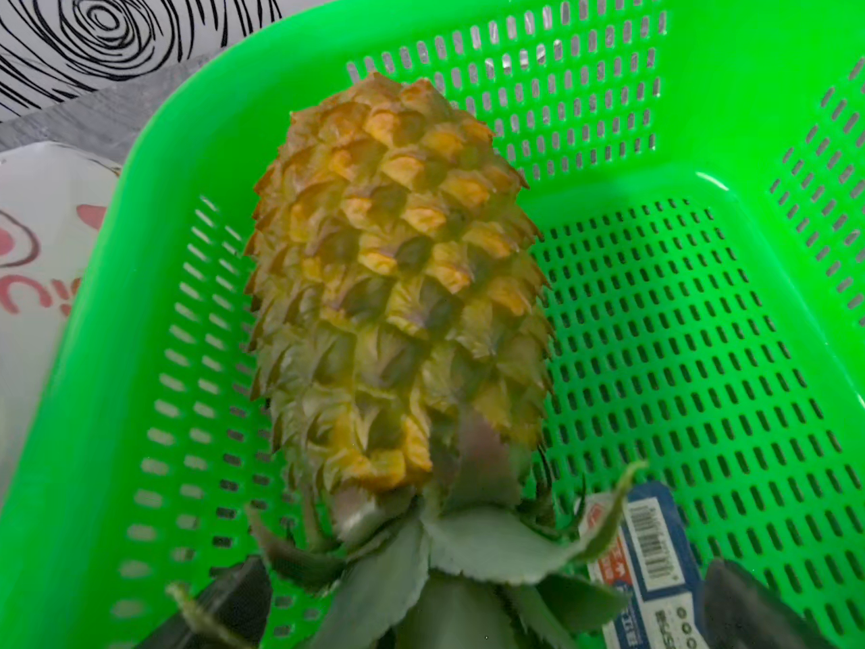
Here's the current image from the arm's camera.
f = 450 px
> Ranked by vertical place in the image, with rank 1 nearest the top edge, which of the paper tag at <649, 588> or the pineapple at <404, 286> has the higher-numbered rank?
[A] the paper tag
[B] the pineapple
A
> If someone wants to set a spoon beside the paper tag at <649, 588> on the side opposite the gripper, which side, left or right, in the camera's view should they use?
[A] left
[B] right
B
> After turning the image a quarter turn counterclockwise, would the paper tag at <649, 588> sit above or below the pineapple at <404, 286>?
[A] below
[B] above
B
